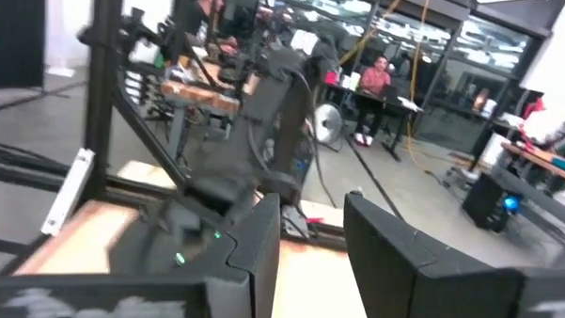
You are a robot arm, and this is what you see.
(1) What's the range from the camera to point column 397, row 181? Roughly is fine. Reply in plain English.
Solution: That's 3.7 m.
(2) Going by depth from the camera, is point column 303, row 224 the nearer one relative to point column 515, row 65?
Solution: Yes.
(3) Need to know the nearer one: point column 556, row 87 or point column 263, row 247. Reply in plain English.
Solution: Point column 263, row 247, by the look of it.
